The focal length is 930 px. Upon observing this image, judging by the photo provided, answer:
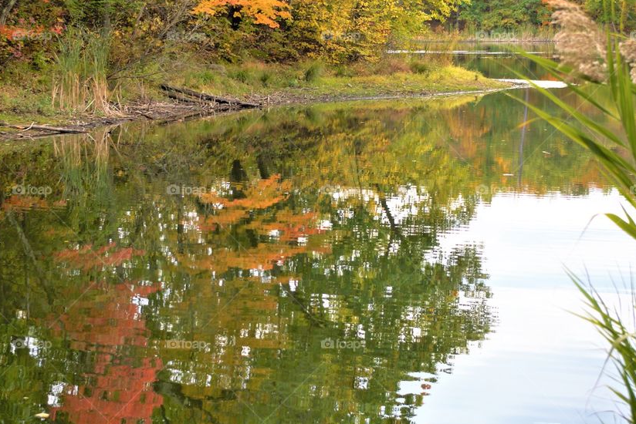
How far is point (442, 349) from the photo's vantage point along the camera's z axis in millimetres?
6260

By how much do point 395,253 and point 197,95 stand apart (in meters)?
17.0

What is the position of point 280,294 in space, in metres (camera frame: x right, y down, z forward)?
(-0.30, 0.66, 7.45)

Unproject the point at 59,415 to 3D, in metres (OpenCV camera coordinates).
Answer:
(-1.36, 1.07, 4.91)

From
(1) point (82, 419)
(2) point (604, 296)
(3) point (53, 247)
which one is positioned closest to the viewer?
(1) point (82, 419)

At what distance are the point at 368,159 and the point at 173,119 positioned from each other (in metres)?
7.48

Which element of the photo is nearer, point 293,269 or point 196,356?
point 196,356

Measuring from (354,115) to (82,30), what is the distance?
7.44m

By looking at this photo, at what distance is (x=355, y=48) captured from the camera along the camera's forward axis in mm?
32366

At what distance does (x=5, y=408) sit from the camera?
16.3 feet

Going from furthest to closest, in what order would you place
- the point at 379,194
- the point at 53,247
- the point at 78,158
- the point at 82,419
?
the point at 78,158 → the point at 379,194 → the point at 53,247 → the point at 82,419

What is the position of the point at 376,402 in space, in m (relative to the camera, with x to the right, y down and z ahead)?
(0.33, 1.07, 5.25)

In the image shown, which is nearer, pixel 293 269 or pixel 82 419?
pixel 82 419

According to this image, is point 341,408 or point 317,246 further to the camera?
point 317,246

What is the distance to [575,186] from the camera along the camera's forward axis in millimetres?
13538

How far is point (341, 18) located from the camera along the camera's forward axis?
3149 centimetres

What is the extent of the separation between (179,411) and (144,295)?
242 centimetres

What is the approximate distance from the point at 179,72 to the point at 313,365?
20.2 metres

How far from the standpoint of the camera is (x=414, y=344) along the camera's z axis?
6258mm

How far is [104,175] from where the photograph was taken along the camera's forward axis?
13.6 meters

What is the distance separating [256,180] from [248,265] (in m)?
5.33

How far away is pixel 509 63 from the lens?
52025 mm

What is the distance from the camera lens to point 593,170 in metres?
15.3
